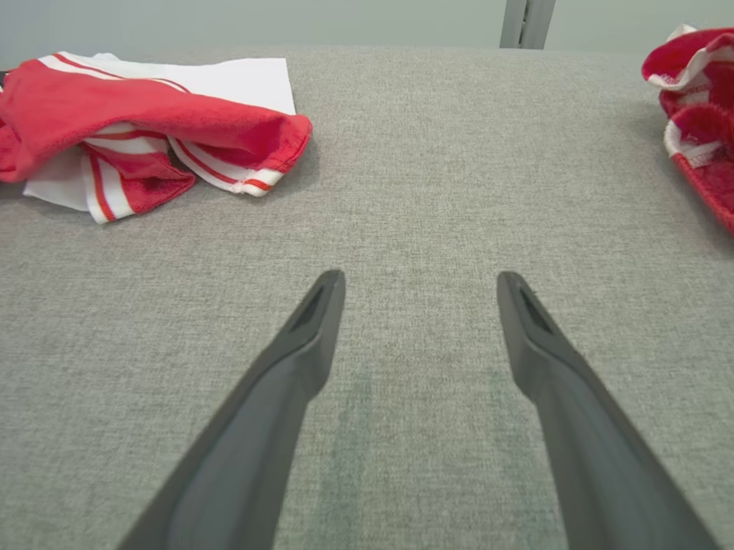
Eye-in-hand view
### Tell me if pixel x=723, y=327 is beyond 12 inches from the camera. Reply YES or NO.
NO.

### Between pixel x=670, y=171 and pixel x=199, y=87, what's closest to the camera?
Pixel x=670, y=171.

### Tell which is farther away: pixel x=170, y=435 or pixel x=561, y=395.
Pixel x=170, y=435.

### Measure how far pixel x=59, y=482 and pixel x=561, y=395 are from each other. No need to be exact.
Roughly 6 inches.

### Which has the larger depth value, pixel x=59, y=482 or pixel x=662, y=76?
Pixel x=662, y=76.

